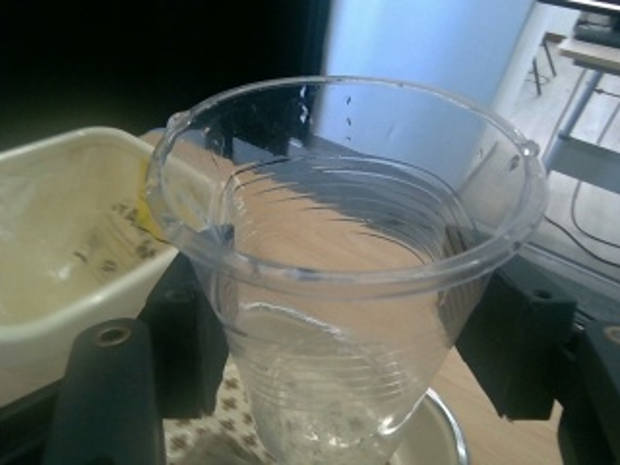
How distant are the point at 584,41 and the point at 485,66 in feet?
0.989

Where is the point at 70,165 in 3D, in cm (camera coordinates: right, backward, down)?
(-18.0, -31.2, -5.0)

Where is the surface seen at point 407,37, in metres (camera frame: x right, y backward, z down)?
(0.366, -1.578, -0.731)

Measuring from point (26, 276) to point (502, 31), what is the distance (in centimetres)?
159.1

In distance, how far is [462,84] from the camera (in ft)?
5.135

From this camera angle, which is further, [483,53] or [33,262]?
[483,53]

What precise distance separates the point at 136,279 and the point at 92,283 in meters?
0.139

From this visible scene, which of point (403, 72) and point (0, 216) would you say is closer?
point (0, 216)

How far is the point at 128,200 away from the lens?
0.336 meters

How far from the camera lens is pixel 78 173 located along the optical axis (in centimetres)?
31.7

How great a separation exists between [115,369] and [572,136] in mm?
2037

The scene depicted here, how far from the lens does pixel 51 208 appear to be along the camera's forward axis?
0.304m

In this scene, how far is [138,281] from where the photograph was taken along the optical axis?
0.206m

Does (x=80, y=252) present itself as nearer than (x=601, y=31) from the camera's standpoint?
Yes

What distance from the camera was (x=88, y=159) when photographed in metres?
0.320

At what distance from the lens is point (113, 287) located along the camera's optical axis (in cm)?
19.8

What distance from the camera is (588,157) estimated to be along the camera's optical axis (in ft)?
5.182

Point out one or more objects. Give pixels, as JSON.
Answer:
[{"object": "clear plastic cup", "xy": [343, 262]}]
